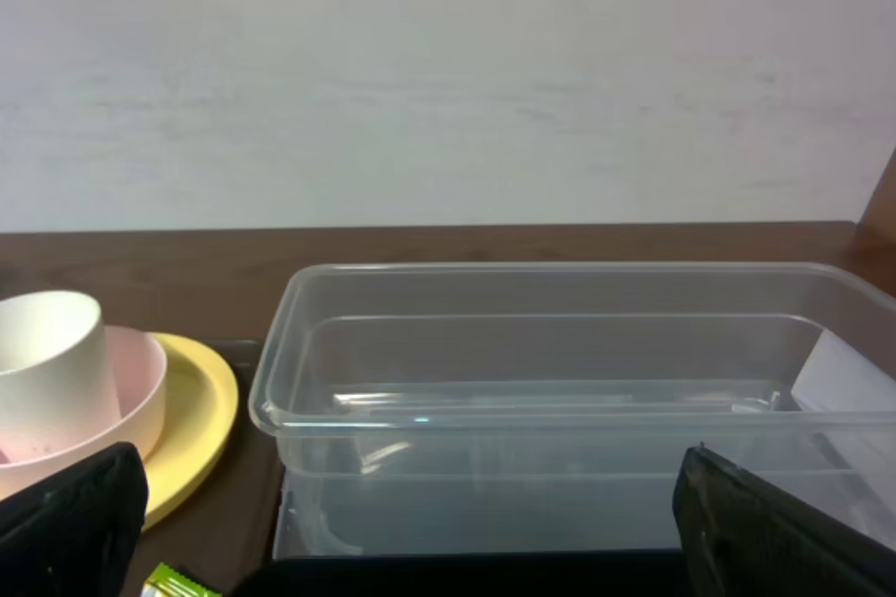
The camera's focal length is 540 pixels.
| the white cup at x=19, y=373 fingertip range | 23.1 centimeters |
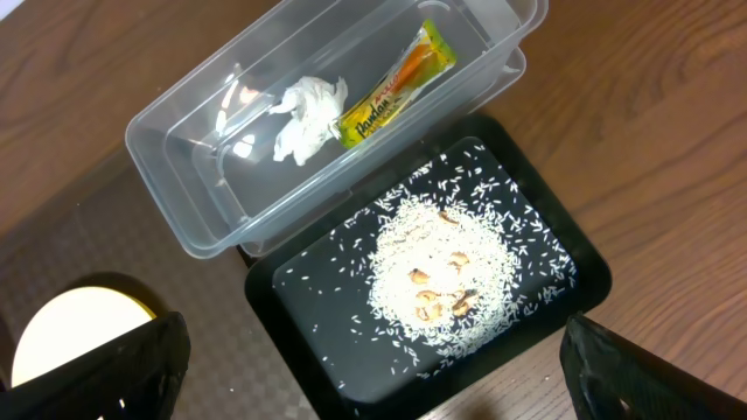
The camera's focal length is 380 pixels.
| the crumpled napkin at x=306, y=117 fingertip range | 29.3 centimeters |
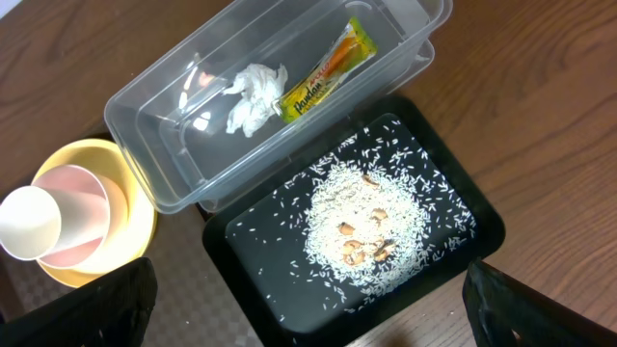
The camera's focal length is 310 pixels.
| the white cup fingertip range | 38.8 centimeters |
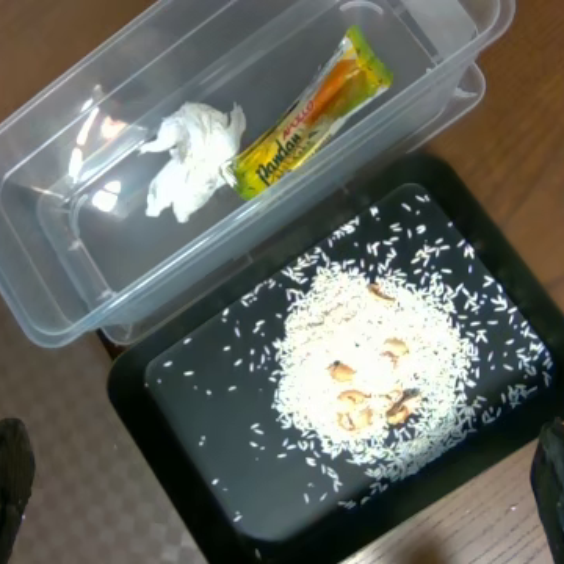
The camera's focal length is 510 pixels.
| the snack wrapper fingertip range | 29.0 centimeters |
